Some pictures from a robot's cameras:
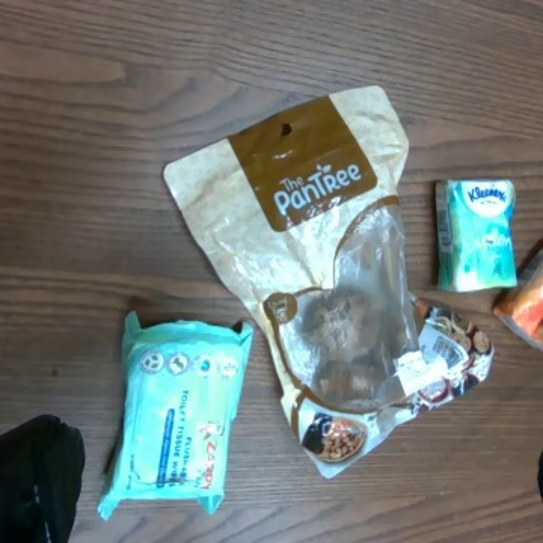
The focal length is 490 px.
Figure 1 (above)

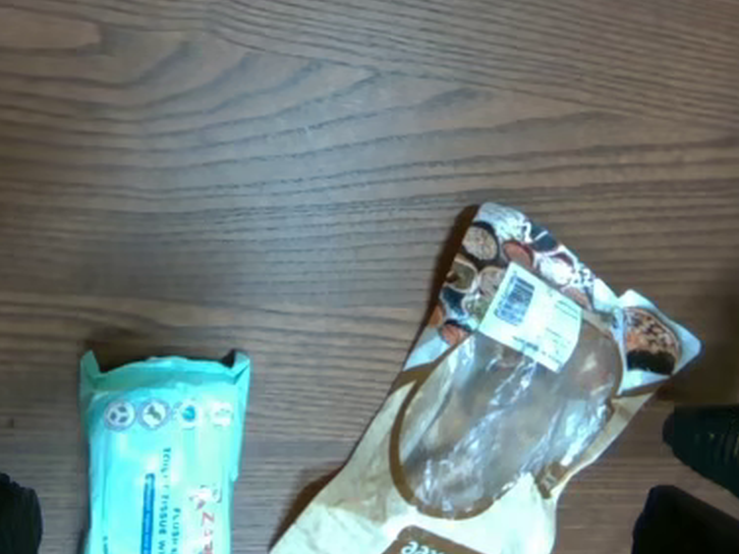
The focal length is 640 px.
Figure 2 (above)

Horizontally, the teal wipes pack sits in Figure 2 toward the left.
